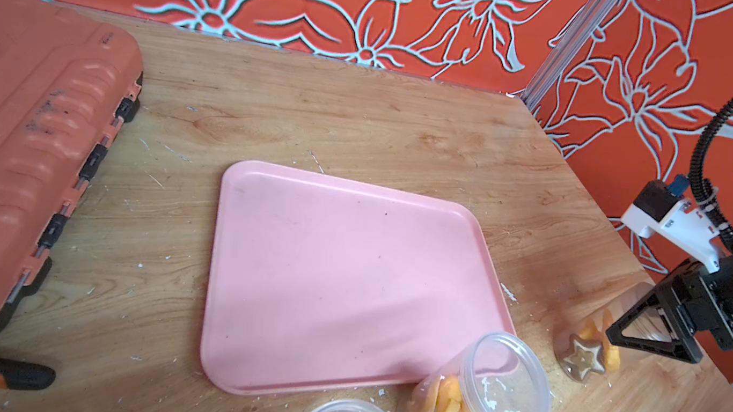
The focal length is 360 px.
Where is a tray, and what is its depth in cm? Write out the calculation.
Pixel: (356, 290)
Endpoints: (210, 272), (508, 311)
Size in pixels = sqrt((508 - 210)**2 + (311 - 272)**2) = 301 px
Real size ~ 31.4 cm
Depth = focal length * real size / size in pixels = 360 * 31.4 / 301 = 37.6 cm
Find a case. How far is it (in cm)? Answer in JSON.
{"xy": [23, 78], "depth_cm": 25.3}
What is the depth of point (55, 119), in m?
0.248
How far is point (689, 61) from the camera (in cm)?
65.8
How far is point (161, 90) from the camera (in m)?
0.376
